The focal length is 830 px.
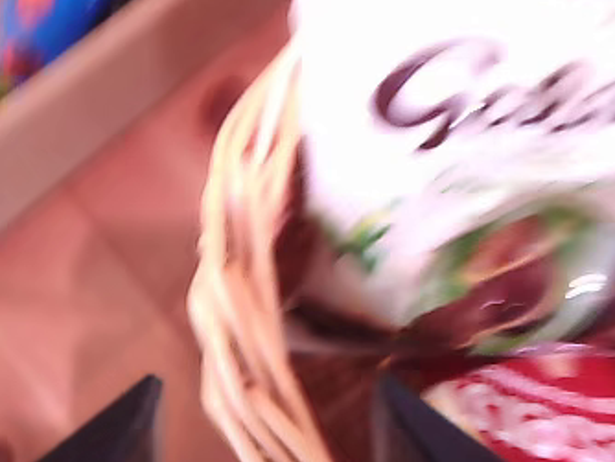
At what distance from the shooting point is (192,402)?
291 mm

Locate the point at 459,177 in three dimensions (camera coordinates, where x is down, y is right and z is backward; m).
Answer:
(-0.013, 0.036, -0.199)

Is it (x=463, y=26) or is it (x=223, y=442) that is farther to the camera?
(x=223, y=442)

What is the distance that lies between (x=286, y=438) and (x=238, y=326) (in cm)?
2.5

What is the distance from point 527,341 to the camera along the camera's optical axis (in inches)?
8.77

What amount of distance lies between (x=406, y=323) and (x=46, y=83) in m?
0.13

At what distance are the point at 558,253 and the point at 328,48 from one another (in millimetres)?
77

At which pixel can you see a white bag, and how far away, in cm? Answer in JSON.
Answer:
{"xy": [520, 94], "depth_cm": 19.5}

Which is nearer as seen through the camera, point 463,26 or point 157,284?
point 463,26

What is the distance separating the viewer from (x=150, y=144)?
1.045 feet

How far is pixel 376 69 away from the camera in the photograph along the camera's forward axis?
195 millimetres

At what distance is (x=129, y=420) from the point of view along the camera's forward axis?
11.0 centimetres

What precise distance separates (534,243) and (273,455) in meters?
0.09

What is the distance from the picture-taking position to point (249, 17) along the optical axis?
0.32 meters

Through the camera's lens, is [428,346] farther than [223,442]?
No

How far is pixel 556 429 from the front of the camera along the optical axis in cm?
21.7

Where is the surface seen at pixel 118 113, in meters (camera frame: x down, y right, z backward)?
(-0.043, -0.069, -0.299)

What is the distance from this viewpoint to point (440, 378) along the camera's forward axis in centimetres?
22.6
